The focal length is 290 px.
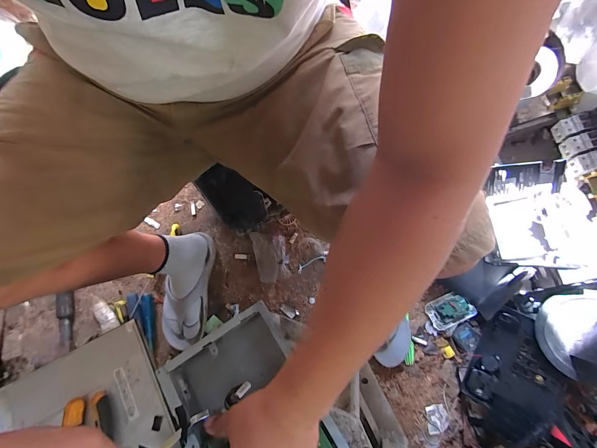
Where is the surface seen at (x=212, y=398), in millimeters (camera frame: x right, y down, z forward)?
(-104, 212, 356)

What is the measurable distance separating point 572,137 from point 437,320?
0.493m

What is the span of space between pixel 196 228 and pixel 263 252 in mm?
192

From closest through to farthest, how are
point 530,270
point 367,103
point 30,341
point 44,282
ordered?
point 367,103
point 44,282
point 530,270
point 30,341

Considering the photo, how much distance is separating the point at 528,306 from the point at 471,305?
0.108m

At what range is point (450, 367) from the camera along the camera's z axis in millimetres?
658

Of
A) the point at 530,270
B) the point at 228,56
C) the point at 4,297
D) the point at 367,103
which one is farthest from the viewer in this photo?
the point at 530,270

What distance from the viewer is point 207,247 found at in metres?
0.719

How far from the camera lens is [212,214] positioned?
78.4 cm

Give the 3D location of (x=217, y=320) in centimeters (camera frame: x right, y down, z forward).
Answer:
(-20.0, 24.1, 72.9)

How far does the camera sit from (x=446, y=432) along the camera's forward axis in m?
0.635

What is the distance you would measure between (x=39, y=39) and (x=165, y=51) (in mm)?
201

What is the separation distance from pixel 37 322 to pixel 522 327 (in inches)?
43.70

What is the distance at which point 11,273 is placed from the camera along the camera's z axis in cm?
29.9

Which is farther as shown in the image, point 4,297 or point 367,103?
point 4,297

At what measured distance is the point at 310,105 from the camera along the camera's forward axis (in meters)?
0.316

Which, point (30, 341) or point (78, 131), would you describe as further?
point (30, 341)

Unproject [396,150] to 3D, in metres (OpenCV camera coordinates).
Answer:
(0.065, -0.049, 0.195)

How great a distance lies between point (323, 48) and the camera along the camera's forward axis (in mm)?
311

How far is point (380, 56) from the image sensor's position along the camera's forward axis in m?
0.302

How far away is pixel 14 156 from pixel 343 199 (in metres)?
0.325

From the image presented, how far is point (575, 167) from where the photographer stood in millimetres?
620

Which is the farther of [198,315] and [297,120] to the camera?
[198,315]
